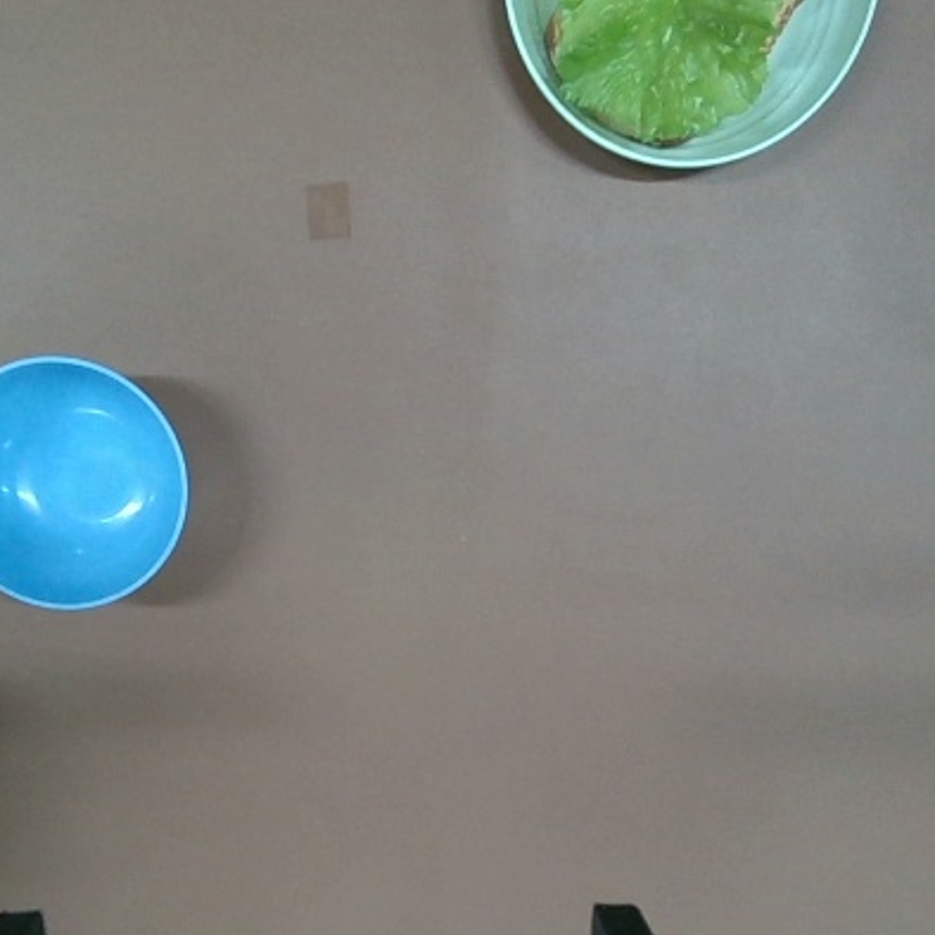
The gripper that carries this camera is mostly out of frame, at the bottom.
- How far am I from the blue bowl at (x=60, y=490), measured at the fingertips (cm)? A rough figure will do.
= 42
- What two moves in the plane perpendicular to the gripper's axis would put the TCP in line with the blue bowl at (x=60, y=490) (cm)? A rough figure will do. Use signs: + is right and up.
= (-18, 8)
